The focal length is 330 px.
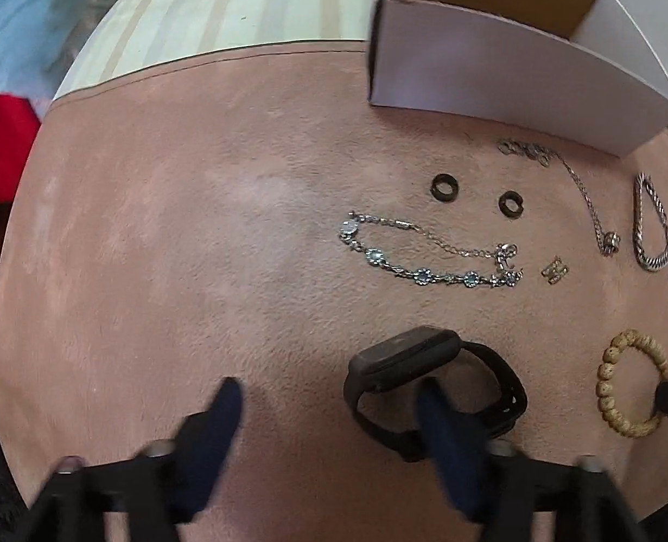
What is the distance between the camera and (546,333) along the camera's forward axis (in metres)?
0.138

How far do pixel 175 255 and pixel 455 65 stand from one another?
0.159 meters

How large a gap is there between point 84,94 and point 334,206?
0.212 meters

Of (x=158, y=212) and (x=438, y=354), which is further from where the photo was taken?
(x=158, y=212)

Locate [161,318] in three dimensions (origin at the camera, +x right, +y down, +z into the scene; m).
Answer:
(-0.081, 0.021, 0.140)

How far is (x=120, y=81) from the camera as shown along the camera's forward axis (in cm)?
16.8

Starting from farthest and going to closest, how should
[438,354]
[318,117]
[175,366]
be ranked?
1. [318,117]
2. [175,366]
3. [438,354]

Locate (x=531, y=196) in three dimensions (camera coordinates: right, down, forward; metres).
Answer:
(0.103, -0.041, 0.150)

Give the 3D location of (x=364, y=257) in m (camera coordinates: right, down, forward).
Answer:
(0.013, -0.006, 0.145)

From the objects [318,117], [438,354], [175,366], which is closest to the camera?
[438,354]

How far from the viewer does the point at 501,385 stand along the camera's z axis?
0.430 ft

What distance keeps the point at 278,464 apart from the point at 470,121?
0.198 m

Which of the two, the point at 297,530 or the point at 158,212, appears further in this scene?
the point at 158,212

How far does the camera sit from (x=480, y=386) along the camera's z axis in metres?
0.134

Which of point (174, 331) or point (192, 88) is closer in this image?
point (174, 331)

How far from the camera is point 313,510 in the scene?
0.406ft

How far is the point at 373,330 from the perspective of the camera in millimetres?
139

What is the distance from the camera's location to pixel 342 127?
0.156 metres

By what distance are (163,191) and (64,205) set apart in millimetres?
77

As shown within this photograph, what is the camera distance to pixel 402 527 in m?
0.122

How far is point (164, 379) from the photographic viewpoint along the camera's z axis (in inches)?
5.31

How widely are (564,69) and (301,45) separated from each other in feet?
0.480

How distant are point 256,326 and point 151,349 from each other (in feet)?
0.178
